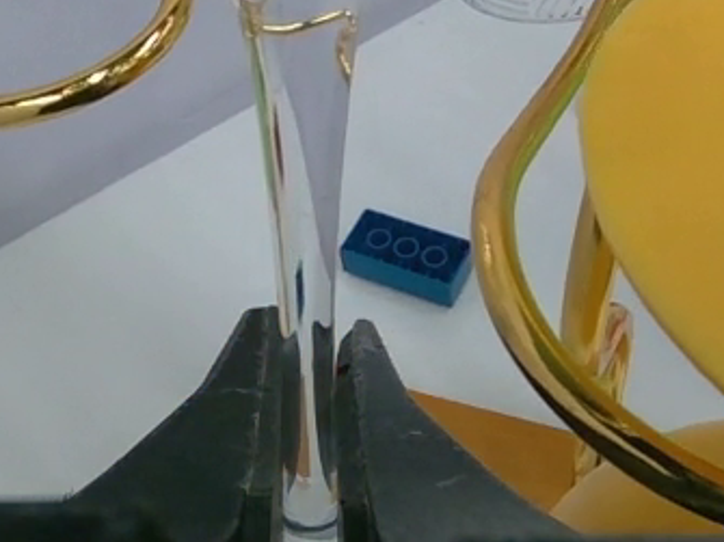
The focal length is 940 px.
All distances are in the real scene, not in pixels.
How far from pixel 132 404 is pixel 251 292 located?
0.088 meters

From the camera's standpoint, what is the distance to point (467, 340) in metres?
0.478

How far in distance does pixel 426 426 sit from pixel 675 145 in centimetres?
3.9

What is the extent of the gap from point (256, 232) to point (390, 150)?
0.097 metres

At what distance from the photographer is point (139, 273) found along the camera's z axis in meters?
0.527

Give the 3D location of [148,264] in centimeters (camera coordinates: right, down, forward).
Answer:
(-12.3, -0.4, 53.1)

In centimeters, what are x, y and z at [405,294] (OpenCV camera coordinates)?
(2.2, 1.2, 49.7)

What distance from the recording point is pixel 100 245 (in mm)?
545

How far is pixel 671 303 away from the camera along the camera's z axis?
69 millimetres

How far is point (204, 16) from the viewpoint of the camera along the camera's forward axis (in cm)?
56.2

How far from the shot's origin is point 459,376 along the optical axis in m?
0.466

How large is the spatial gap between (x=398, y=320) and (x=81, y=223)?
208 mm

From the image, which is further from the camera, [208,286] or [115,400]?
[208,286]

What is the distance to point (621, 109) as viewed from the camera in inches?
3.29

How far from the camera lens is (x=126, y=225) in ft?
1.812

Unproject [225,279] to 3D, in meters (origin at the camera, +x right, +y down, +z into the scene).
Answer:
(-0.077, 0.004, 0.519)

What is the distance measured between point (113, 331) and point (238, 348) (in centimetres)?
39.8

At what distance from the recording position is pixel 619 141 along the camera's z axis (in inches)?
3.19

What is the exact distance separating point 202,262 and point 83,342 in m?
0.079
